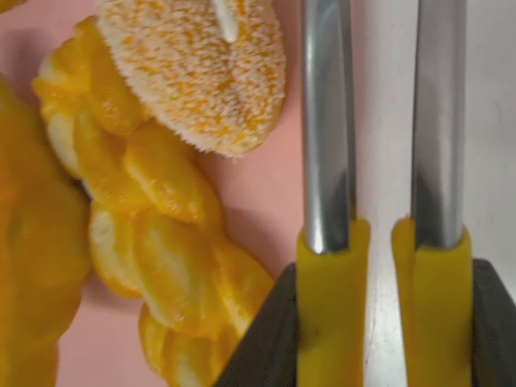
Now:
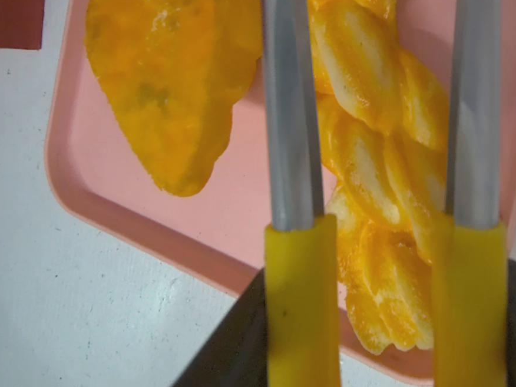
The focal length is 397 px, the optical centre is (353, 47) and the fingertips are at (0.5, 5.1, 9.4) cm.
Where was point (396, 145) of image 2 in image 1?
[221, 348]
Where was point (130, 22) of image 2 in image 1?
out of view
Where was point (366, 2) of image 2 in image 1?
[171, 211]
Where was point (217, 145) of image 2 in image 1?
out of view
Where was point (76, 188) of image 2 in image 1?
out of view
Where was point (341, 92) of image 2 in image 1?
[156, 312]
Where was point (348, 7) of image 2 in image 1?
[153, 221]
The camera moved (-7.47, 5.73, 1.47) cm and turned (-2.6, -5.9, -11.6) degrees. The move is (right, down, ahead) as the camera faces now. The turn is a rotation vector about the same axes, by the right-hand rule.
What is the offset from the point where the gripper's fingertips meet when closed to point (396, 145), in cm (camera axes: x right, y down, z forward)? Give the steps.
In image 1: (221, 348)
Lens distortion: small
Corrected for the turn = (221, 348) rotated by (2.6, 5.9, 11.6) degrees = (216, 285)
Shift in x = 216 - 396 = -180 px
Pixels from centre = 216 - 353 = -137 px
Depth = (focal length × move right - pixels from centre × move ahead) / shift = (397 × (-7.47) - (-137) × 1.47) / (-180) = (-2965.59 - (-201.39)) / (-180) = -2764.2 / (-180) = 15.4 cm
Right of the camera ≈ 1.6 cm
Down from the camera ≈ 3.6 cm
From the fingertips = (right, down, depth) - fingertips = (1.6, 3.6, 15.4) - (0.5, 5.1, 9.4) = (1.1, -1.5, 6.0) cm
Would the fingertips close on that exact spot? no
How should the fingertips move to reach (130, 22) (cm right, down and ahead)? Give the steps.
In image 1: out of view, so can't triangulate
Depth by eye ≈ 16.1 cm
Right of the camera = (x - centre x) × depth / focal length = (130 - 353) × 16.1 / 397 = -9.0 cm
Down from the camera = (y - centre y) × depth / focal length = (22 - 47) × 16.1 / 397 = -1.0 cm
From the fingertips = (right, down, depth) - fingertips = (-9.0, -1.0, 16.1) - (0.5, 5.1, 9.4) = (-9.5, -6.1, 6.7) cm
Would the fingertips close on that exact spot? no
